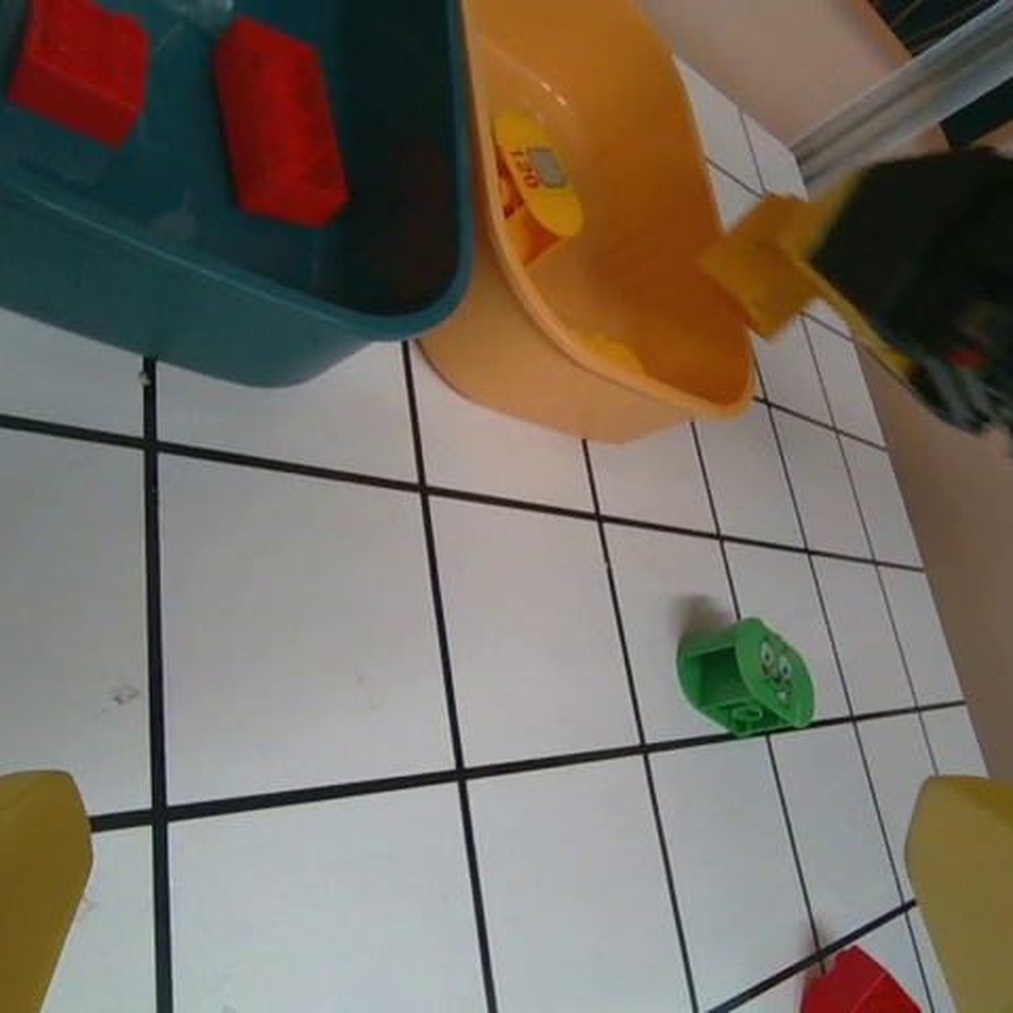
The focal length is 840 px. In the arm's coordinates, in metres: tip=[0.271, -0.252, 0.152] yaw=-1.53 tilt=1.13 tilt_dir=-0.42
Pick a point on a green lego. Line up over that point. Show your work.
Green lego: at (746, 676)
Where the gripper would land: (56, 879)
Error right in the picture ≈ 0.248 m
Error up in the picture ≈ 0.089 m
Picture right, in the arm's axes = (cos(yaw), sin(yaw)) = (cos(-1.53), sin(-1.53)) = (0.041, -0.999)
Picture up, in the arm's axes = (-sin(yaw), cos(yaw)) = (0.999, 0.041)
Move = error right × picture right + error up × picture up = 0.248 × (0.041, -0.999) + 0.089 × (0.999, 0.041) = (0.099, -0.244) m
Target = tip + move = (0.271, -0.252) + (0.099, -0.244) = (0.370, -0.496) m
Length of the move = √(0.099² + (-0.244)²) = 0.263 m
Lined up before moving (within 0.02 m)? 0.263 ≥ 0.02, so no
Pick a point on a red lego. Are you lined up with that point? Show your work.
Red lego: at (79, 74)
Where the gripper would land: (56, 879)
Error right in the picture ≈ -0.051 m (measured parallel to the ground, though from here the point appears right of the landing spot)
Error up in the picture ≈ 0.206 m
Picture right, in the arm's axes = (cos(yaw), sin(yaw)) = (cos(-1.53), sin(-1.53)) = (0.041, -0.999)
Picture up, in the arm's axes = (-sin(yaw), cos(yaw)) = (0.999, 0.041)
Move = error right × picture right + error up × picture up = -0.051 × (0.041, -0.999) + 0.206 × (0.999, 0.041) = (0.204, 0.059) m
Target = tip + move = (0.271, -0.252) + (0.204, 0.059) = (0.475, -0.193) m
Length of the move = √(0.204² + 0.059²) = 0.212 m
Lined up (within 0.02 m)? 0.212 ≥ 0.02, so no
